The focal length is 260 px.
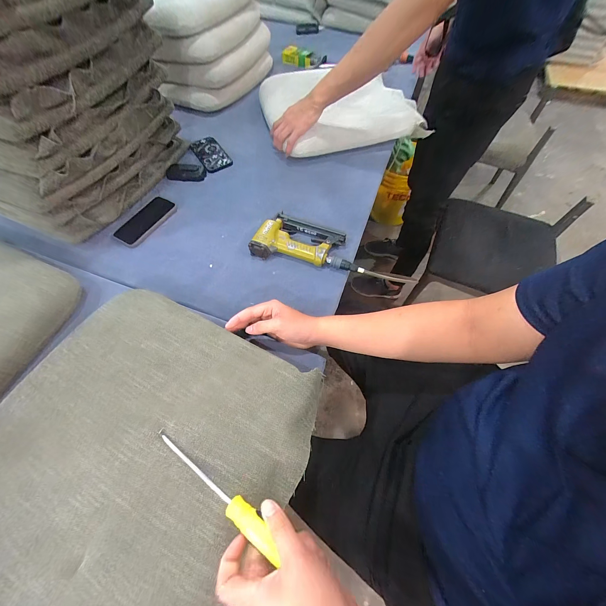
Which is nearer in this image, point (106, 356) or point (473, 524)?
point (473, 524)

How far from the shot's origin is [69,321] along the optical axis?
527 millimetres

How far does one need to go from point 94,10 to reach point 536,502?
96.3 centimetres

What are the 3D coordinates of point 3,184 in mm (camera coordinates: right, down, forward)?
(-577, -228, 494)

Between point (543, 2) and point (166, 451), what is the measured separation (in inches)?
46.05

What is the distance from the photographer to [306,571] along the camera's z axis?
0.25 meters

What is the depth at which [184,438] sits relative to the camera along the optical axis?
361 millimetres

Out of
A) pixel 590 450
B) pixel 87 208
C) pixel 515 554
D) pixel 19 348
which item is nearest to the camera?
pixel 590 450

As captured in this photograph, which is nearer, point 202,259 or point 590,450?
point 590,450

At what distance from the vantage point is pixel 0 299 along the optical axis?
1.605 ft

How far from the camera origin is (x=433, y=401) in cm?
47.8

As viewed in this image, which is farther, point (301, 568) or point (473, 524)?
point (473, 524)

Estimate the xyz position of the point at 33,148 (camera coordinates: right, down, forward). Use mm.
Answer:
(-480, -276, 457)

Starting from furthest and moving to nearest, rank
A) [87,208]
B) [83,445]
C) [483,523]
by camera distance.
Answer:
[87,208] > [83,445] > [483,523]

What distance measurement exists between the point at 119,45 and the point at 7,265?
0.52 meters

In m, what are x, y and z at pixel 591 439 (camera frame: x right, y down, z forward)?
(0.220, 0.104, 0.196)

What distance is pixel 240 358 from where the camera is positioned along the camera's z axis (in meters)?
0.42

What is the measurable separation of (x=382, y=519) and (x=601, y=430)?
374 millimetres

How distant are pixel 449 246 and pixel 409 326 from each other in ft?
2.70

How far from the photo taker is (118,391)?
39.2cm

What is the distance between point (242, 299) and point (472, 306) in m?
0.42

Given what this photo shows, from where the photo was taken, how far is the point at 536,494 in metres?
0.22

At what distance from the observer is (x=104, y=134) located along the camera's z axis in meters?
0.57
